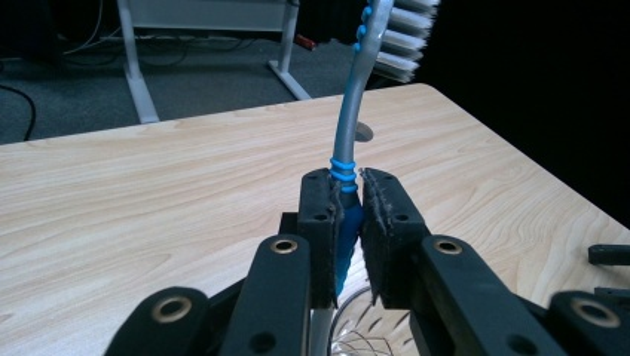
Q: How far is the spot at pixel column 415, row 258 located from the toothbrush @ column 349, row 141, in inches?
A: Estimated: 1.5 in.
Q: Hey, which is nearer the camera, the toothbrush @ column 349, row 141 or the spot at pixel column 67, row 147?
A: The toothbrush @ column 349, row 141.
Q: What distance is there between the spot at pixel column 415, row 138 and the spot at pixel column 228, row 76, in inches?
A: Around 60.1 in, point to point.
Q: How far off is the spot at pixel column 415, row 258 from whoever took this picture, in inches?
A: 3.0 in.
